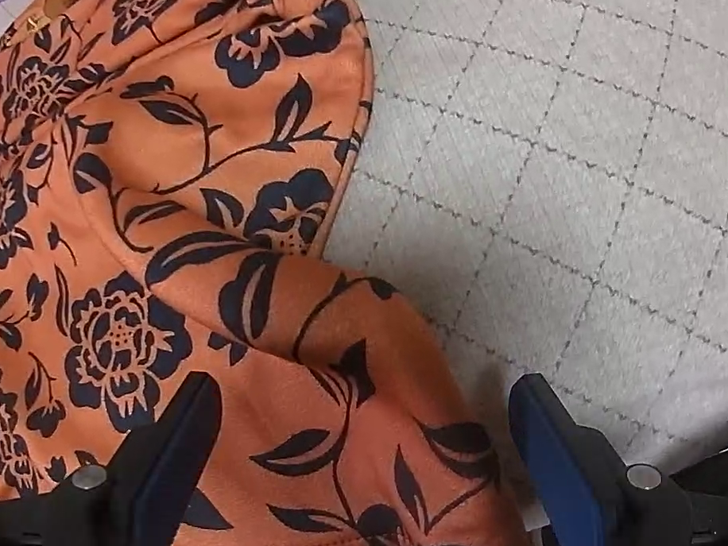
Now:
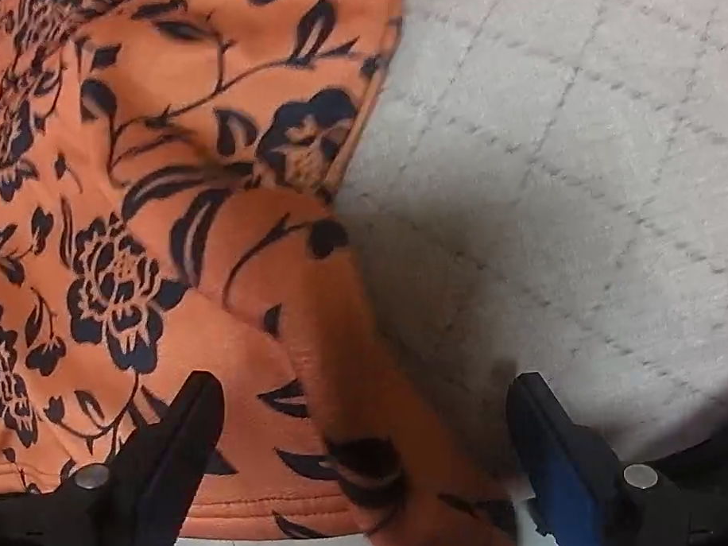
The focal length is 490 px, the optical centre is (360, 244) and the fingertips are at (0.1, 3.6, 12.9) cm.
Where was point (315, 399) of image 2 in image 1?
[307, 457]
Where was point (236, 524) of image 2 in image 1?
out of view
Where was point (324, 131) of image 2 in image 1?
[304, 211]
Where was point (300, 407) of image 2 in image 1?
[291, 466]
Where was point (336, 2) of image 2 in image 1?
[312, 86]
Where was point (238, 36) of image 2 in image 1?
[222, 119]
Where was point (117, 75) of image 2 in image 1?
[109, 152]
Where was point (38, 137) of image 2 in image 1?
[31, 208]
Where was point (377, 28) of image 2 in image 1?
[349, 110]
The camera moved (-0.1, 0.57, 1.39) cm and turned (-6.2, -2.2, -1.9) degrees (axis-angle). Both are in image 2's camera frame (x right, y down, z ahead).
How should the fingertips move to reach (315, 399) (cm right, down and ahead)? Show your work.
Same point in image 1: (307, 457)
Lens distortion: too large to triangulate
Depth ≈ 11.6 cm
Right of the camera = (x - centre x) × depth / focal length = (315 - 360) × 11.6 / 490 = -1.1 cm
Down from the camera = (y - centre y) × depth / focal length = (399 - 244) × 11.6 / 490 = 3.7 cm
From the fingertips = (right, down, depth) - fingertips = (-1.1, 3.7, 11.6) - (0.1, 3.6, 12.9) = (-1.2, 0.1, -1.3) cm
If I closed now, would that point be between the fingertips? yes
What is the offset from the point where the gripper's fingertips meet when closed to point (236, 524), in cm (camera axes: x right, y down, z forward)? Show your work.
Same point in image 1: out of view, so can't triangulate
Depth ≈ 14.4 cm
Right of the camera ≈ -4.2 cm
Down from the camera ≈ 9.6 cm
From the fingertips = (right, down, depth) - fingertips = (-4.2, 9.6, 14.4) - (0.1, 3.6, 12.9) = (-4.3, 6.0, 1.5) cm
If I closed now, would that point be between the fingertips? no
